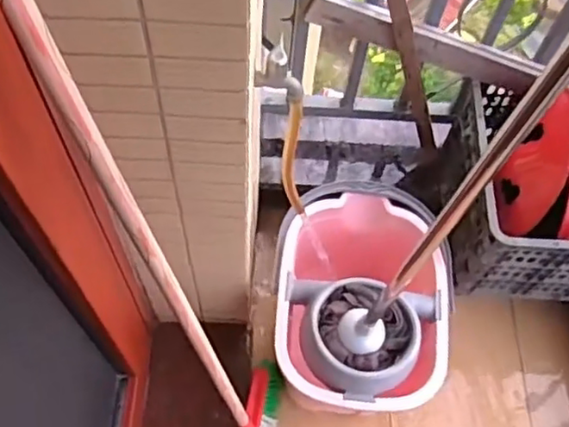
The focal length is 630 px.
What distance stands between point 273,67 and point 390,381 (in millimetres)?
590

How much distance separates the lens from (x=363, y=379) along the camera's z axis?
3.552 ft

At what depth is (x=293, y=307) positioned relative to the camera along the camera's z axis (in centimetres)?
121.4

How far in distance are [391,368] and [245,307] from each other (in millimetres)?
347

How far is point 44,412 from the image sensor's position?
33.58 inches

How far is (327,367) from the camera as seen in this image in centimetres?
111.3

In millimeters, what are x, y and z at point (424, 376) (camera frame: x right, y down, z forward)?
(246, 284, 1124)

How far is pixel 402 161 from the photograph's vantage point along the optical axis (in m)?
1.532

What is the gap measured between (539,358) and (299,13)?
970 millimetres

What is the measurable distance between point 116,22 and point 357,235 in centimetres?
82.2

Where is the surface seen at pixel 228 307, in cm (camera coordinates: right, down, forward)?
(-11.6, 19.1, 131.1)

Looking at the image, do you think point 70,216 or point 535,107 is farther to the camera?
point 70,216

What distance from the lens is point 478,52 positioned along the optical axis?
1198 millimetres

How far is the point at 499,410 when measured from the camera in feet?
4.660

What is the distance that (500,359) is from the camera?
4.822ft

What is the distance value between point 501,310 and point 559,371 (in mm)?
185

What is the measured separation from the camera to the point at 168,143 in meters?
0.774

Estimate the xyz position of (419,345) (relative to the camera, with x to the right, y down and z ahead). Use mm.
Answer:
(236, 229, 1117)

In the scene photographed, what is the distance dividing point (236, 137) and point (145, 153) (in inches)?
4.92

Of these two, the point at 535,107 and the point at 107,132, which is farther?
the point at 107,132
